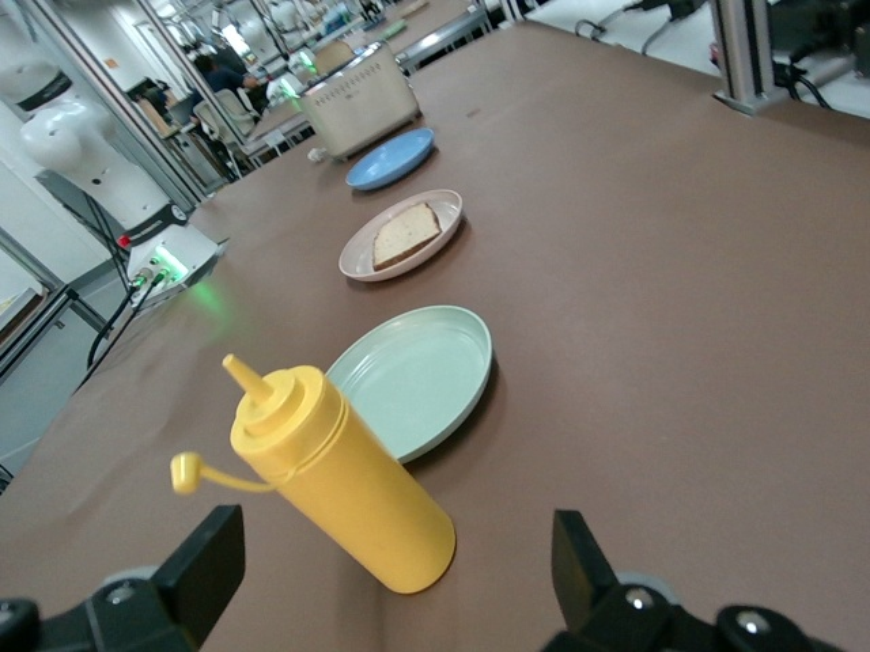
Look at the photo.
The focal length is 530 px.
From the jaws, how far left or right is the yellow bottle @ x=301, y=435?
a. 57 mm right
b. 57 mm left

b

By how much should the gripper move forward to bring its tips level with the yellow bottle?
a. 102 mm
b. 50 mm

a

